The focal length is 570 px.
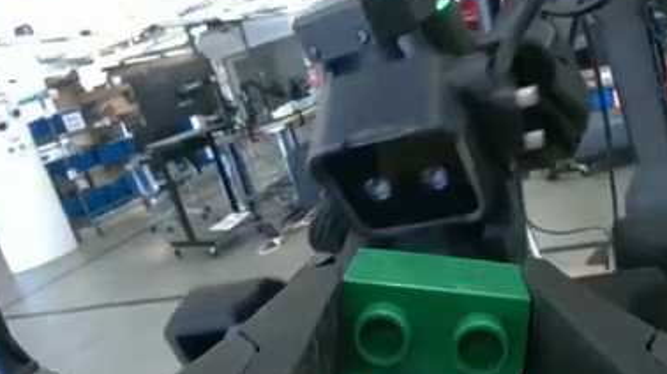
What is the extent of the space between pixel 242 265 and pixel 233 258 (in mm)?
264

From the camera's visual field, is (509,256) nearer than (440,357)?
No

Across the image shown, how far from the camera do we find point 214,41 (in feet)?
18.312

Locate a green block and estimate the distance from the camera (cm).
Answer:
(429, 364), 9.0 cm

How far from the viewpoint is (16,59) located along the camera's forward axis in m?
5.406

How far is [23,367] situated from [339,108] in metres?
3.831

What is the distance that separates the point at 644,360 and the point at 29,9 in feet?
20.203

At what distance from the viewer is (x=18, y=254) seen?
18.447 feet

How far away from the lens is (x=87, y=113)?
5765 mm

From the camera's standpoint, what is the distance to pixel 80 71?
5.686 m

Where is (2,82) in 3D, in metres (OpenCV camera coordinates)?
(-2.992, -0.954, 5.387)

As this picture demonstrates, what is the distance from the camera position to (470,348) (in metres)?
0.089

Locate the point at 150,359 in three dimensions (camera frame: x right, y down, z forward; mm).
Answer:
(-959, 910, 3098)

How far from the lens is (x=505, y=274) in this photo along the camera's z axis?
0.095 meters

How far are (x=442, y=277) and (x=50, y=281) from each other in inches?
224.89

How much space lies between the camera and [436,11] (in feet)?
0.715

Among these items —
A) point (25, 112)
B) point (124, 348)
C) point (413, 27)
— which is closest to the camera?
point (413, 27)

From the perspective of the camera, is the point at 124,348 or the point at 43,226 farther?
the point at 43,226
